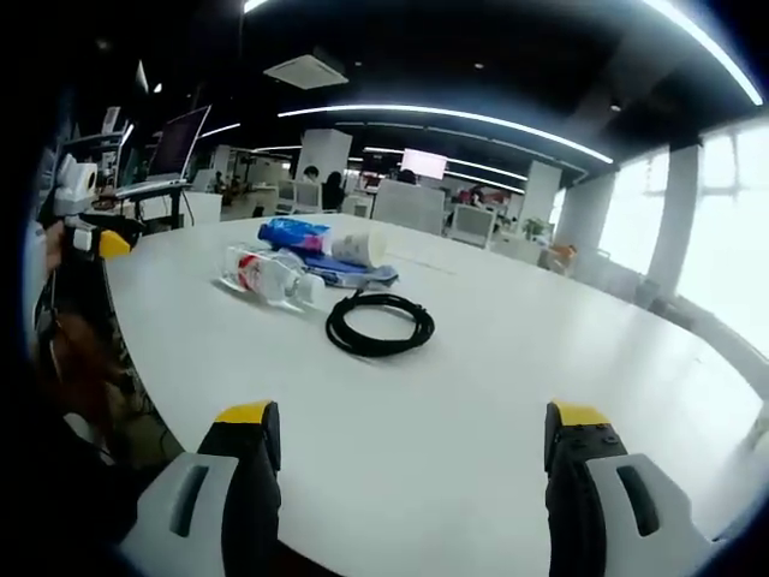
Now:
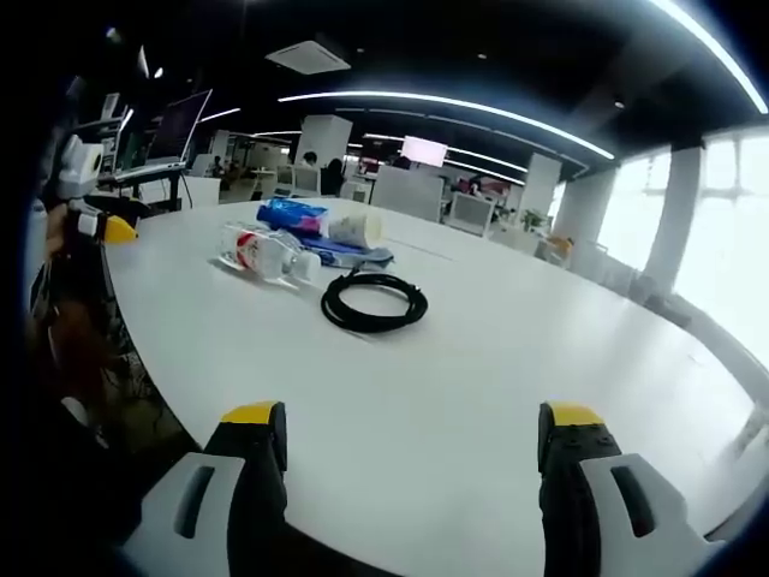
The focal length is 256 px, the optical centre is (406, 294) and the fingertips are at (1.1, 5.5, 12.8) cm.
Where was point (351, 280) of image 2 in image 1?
[356, 301]
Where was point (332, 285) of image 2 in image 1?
[336, 307]
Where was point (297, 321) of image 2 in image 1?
[300, 344]
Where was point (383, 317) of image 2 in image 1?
[389, 341]
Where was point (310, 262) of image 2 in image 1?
[314, 285]
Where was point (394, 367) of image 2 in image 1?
[401, 391]
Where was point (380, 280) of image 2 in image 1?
[385, 300]
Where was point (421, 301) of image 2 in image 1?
[427, 321]
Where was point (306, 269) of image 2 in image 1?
[310, 292]
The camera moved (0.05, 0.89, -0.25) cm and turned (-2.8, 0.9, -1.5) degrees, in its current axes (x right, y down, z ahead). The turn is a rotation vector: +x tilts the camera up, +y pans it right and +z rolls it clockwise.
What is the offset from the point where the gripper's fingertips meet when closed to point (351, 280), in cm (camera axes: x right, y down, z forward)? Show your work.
In image 1: (356, 301)
Lens distortion: small
Without the rotation = (356, 301) rotated by (2.8, -0.9, 1.5) degrees = (352, 287)
Disparity in y = 287 - 280 = 7 px, too small to triangulate
Depth by eye ≈ 32.6 cm
Right of the camera = (x - centre x) · depth / focal length = (351 - 406) · 32.6 / 256 = -7.0 cm
Down from the camera = (y - centre y) · depth / focal length = (280 - 294) · 32.6 / 256 = -1.8 cm
From the fingertips = (right, down, depth) - fingertips = (-7.0, -1.8, 32.6) - (1.1, 5.5, 12.8) = (-8.1, -7.3, 19.8) cm
If I closed now, would that point be between the fingertips? no
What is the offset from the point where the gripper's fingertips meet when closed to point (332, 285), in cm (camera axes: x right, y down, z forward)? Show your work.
In image 1: (336, 307)
Lens distortion: small
Without the rotation = (336, 307) rotated by (2.8, -0.9, 1.5) degrees = (332, 293)
Disparity in y = 293 - 285 = 8 px, too small to triangulate
Depth by eye ≈ 29.0 cm
Right of the camera ≈ -8.6 cm
Down from the camera ≈ -1.1 cm
From the fingertips = (right, down, depth) - fingertips = (-8.6, -1.1, 29.0) - (1.1, 5.5, 12.8) = (-9.7, -6.6, 16.2) cm
If I closed now, would that point be between the fingertips? no
